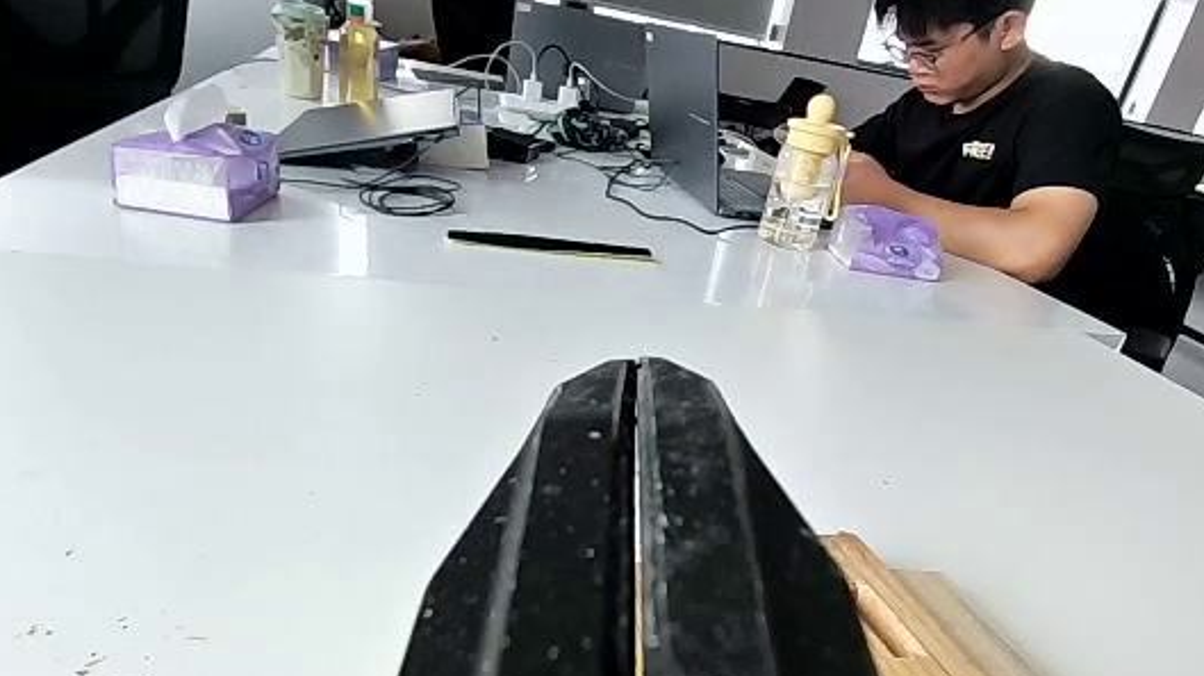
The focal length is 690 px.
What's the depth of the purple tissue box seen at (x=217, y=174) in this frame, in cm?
60.4 cm.
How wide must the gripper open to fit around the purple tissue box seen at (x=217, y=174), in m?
0.071 m.
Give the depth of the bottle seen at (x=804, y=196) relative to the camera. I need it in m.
0.856 m.
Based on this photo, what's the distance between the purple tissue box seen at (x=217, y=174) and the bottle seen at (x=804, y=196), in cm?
63.5 cm.
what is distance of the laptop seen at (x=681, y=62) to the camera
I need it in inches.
38.4 in.
